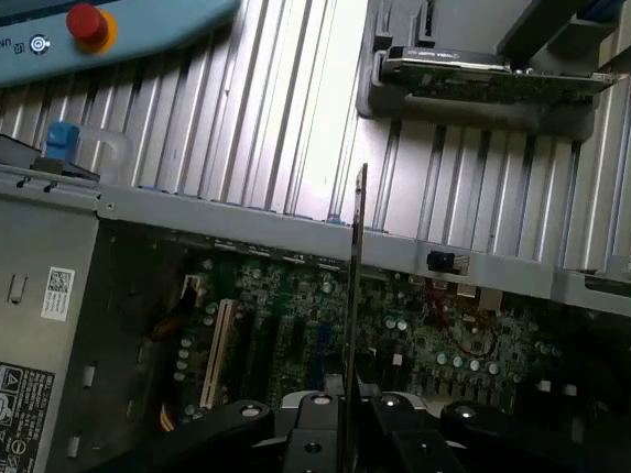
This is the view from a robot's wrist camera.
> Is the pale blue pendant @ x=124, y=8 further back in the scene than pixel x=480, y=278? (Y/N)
Y.
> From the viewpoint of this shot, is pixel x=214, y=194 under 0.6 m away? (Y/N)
Y.
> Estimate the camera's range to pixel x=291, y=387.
About 34.9 cm.
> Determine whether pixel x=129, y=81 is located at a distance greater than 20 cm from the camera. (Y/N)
Y.
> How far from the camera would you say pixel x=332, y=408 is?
About 10.8 cm.
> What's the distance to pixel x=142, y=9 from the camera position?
About 36.1 cm.
